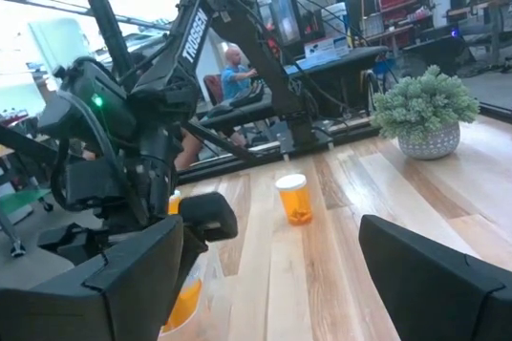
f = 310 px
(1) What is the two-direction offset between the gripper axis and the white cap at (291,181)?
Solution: Right 6.0 centimeters / down 11.4 centimeters
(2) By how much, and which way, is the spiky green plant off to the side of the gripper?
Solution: Right 25.9 centimeters
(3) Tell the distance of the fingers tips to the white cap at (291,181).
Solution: Roughly 34.9 centimeters
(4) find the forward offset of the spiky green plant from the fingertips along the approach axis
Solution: Roughly 36.5 centimeters
